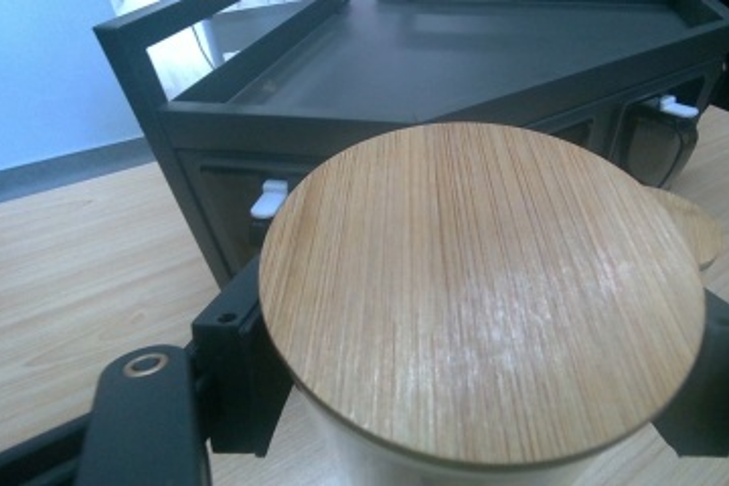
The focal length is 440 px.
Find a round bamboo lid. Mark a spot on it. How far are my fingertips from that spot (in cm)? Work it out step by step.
Where the fingertips would meet: at (452, 272), depth ≈ 11.4 cm
Round bamboo lid: at (482, 294), depth ≈ 5.9 cm
Ahead = object depth − fingertip depth = 5.9 − 11.4 = -5.5 cm
Right of the fingertips ≈ 0.0 cm
Down from the fingertips ≈ -0.1 cm
Total distance = √(ahead² + right² + down²) = √((-5.5)² + 0.0² + (-0.1)²) = 5.5 cm
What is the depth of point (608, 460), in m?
0.225
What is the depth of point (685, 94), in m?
0.284
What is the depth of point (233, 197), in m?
0.223
